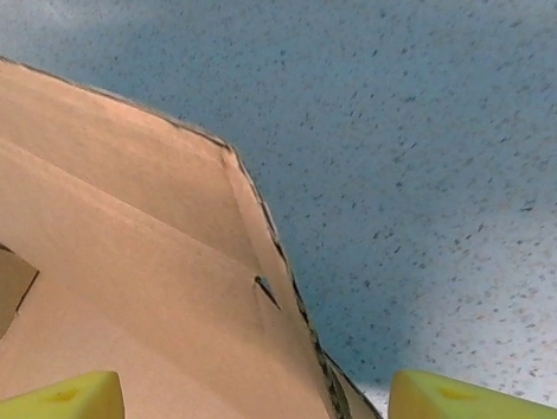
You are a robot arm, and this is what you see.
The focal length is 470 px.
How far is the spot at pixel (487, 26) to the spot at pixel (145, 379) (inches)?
13.2 inches.
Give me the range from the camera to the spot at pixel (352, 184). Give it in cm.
31.8 centimetres.
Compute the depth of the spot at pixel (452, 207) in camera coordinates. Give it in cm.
29.2 centimetres.
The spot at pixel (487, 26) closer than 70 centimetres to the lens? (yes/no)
Yes.
